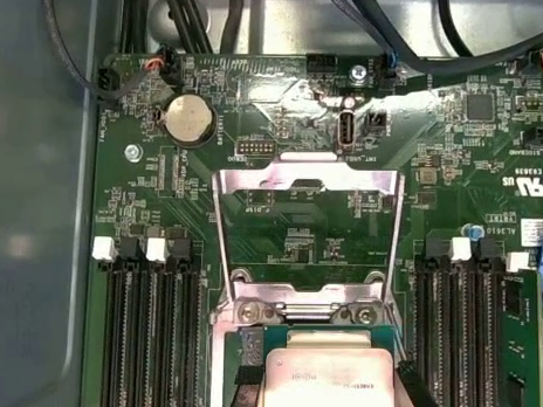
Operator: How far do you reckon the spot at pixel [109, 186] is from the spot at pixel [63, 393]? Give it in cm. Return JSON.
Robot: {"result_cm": 8.2}
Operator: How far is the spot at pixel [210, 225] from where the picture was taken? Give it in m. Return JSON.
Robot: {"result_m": 0.194}
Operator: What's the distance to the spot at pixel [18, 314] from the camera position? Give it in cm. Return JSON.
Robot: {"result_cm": 15.6}
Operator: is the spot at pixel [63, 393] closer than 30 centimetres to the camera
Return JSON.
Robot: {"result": true}
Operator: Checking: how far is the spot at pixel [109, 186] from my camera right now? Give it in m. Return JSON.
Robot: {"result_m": 0.199}
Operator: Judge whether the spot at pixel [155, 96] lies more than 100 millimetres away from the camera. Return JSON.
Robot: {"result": true}
